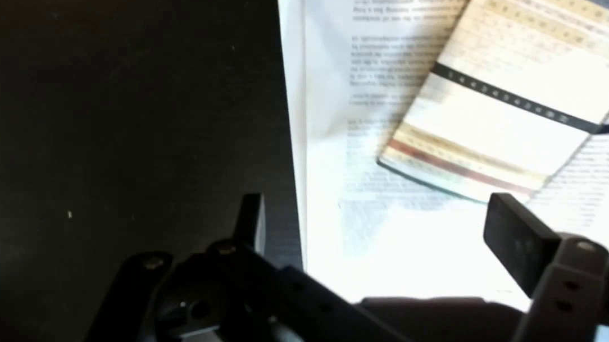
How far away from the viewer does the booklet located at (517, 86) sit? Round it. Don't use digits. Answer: Twenty-one centimetres.
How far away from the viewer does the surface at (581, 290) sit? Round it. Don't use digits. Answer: Nine centimetres.
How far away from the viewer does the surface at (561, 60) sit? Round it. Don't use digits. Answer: Twenty-one centimetres.
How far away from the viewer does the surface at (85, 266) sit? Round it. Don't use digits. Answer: Thirty-three centimetres.
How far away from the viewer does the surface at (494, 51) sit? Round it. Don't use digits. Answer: Twenty-one centimetres.
